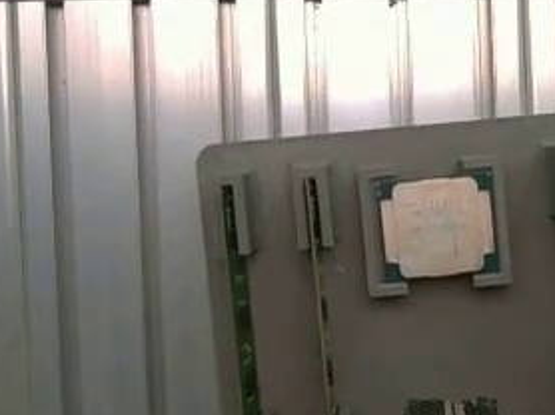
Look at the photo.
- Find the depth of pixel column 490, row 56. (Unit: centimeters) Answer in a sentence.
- The camera is separated from pixel column 490, row 56 by 36.0 cm.
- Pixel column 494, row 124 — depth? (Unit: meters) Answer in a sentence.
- From where the picture was taken, pixel column 494, row 124 is about 0.353 m away.
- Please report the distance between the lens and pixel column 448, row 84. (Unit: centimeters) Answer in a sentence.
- Pixel column 448, row 84 is at a depth of 36.1 cm.
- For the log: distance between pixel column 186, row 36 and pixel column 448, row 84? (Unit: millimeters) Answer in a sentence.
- The segment joining pixel column 186, row 36 and pixel column 448, row 84 has a length of 124 mm.
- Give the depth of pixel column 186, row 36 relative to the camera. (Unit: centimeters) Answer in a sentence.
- The depth of pixel column 186, row 36 is 37.4 cm.
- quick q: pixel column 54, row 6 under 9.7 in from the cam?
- Nope
